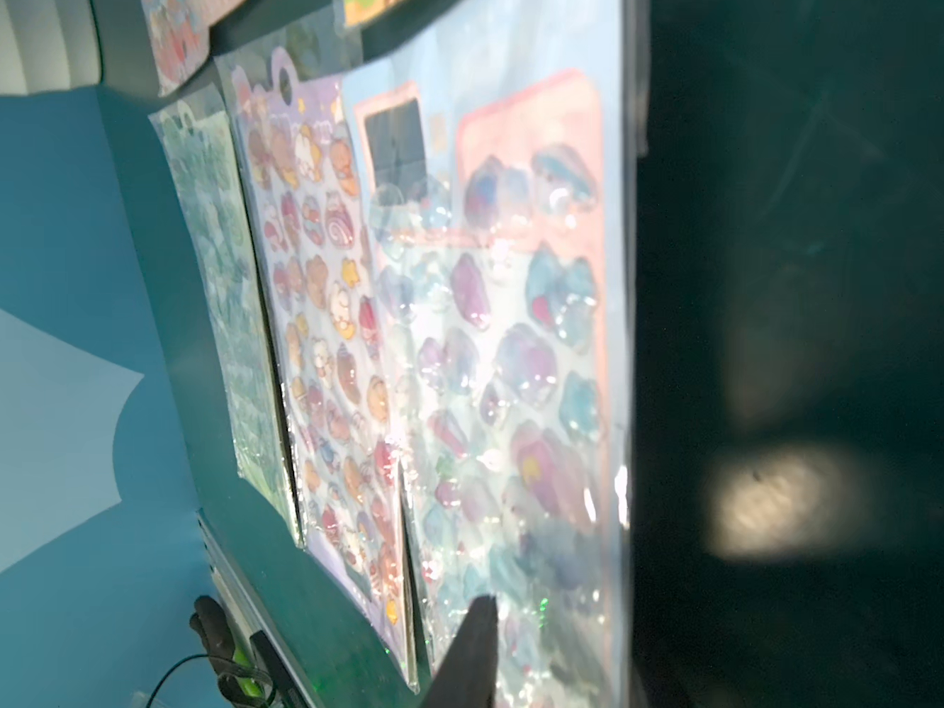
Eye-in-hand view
> For the tool to point directly at the glossy blue penguin sticker sheet @ (190, 123), does it move up or down in the camera picture?
Up.
> Lateral offset direction of the glossy blue penguin sticker sheet @ (190, 123) relative to the TCP: left or right?
Left.
> How far does the hand have to reach forward to get level with the glossy blue penguin sticker sheet @ (190, 123)?
Roughly 6.8in.
